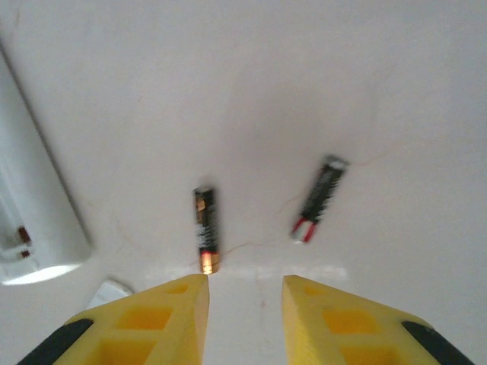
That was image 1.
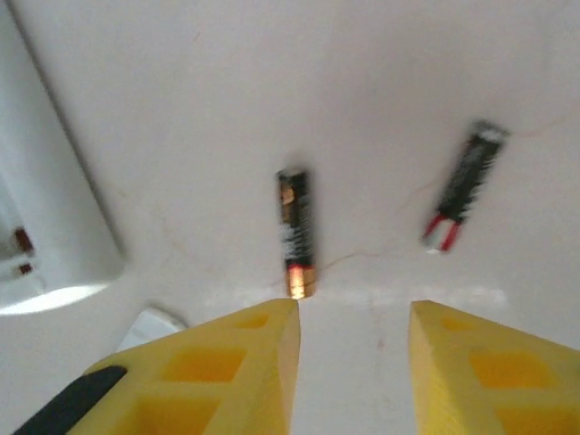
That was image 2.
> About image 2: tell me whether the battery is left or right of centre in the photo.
right
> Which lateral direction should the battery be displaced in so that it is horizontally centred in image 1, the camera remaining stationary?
left
